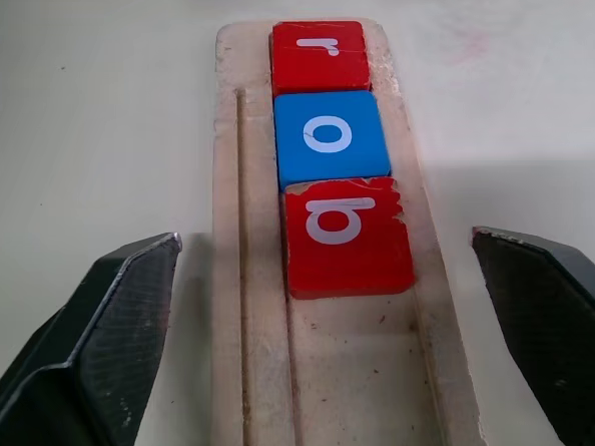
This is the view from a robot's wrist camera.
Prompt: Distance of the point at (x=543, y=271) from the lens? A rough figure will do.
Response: About 7 centimeters.

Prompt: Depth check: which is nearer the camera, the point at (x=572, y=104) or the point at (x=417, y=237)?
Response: The point at (x=417, y=237).

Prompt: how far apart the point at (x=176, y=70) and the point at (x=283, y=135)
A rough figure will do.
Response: About 6 centimeters.

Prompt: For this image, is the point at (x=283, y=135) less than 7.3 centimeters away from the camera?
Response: No.

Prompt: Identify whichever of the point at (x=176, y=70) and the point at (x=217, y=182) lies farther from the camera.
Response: The point at (x=176, y=70).

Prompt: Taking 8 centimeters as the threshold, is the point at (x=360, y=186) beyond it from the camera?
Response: Yes.

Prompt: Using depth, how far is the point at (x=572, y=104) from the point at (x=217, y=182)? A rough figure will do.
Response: About 12 centimeters.

